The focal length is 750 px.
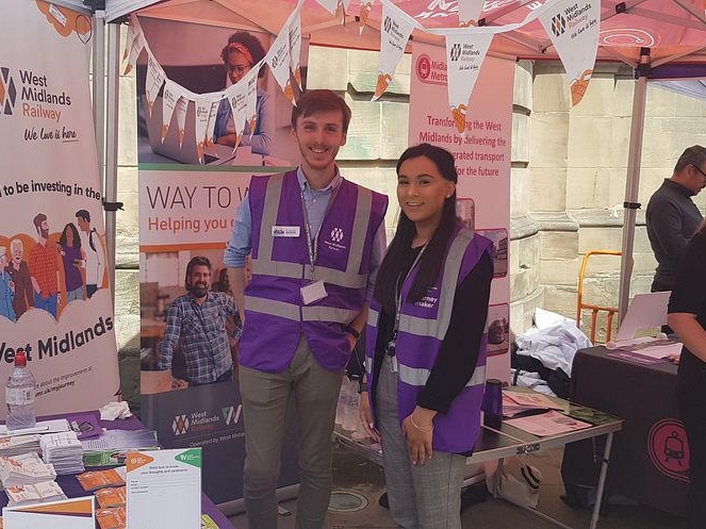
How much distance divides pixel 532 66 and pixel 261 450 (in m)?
5.74

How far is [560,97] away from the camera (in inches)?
293

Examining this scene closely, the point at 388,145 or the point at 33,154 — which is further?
the point at 388,145

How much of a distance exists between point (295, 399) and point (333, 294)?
42cm

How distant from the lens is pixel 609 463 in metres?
3.49

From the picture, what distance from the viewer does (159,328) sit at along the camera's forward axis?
10.7 ft

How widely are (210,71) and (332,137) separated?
991mm

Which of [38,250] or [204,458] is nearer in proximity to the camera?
[38,250]

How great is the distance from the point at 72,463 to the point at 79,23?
5.91 ft

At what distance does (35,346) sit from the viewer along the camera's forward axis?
2812 millimetres

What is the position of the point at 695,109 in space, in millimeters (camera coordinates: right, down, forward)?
(3519, -1595, 7716)

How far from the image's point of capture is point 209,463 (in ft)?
11.3

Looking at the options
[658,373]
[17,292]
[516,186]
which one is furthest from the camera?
[516,186]

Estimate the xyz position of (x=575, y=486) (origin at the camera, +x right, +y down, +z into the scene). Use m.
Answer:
(1.09, 1.09, 3.68)

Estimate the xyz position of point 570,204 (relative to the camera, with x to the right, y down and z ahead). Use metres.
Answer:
(2.22, -0.61, 7.66)

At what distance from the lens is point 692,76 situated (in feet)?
14.7

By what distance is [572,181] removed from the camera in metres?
7.62

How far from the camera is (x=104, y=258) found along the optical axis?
10.2ft

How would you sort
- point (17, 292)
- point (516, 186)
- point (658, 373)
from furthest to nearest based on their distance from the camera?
point (516, 186), point (658, 373), point (17, 292)

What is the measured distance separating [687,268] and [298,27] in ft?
5.17

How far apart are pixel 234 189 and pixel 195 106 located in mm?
400

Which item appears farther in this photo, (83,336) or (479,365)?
(83,336)

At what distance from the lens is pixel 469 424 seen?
2177 mm
